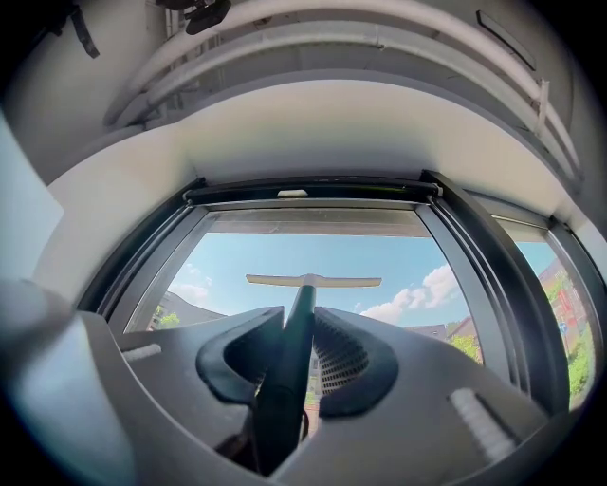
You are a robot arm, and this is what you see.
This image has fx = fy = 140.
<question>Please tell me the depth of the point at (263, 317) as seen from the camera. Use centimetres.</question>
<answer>Around 8.6 centimetres.</answer>
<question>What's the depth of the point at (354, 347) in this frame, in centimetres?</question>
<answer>Around 6.3 centimetres.</answer>
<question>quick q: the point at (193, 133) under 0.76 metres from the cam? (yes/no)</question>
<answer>Yes.</answer>
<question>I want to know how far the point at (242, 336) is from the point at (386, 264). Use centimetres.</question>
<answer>Around 34.4 centimetres.</answer>
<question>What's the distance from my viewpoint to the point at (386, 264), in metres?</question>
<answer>Around 0.313 metres.</answer>
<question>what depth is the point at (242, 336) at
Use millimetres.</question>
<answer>Around 62 millimetres.</answer>
